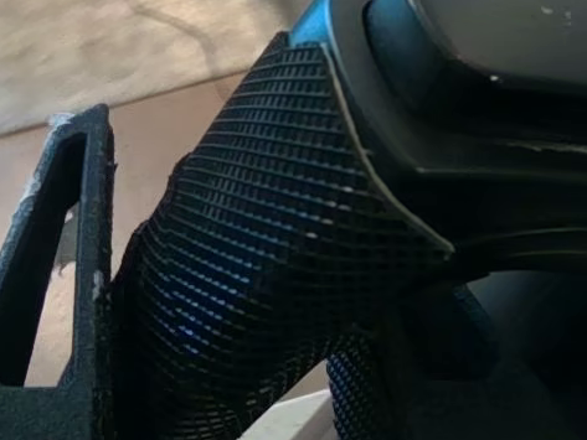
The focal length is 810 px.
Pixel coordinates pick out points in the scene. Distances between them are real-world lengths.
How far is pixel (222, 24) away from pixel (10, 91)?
Approx. 55 centimetres
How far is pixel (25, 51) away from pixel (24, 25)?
Approx. 10 centimetres
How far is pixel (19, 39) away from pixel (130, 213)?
Approx. 69 centimetres
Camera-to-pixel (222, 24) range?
Approx. 194 centimetres
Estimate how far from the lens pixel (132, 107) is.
Approx. 178 centimetres
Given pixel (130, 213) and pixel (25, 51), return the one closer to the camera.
Pixel (130, 213)
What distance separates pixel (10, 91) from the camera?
Approx. 182 centimetres
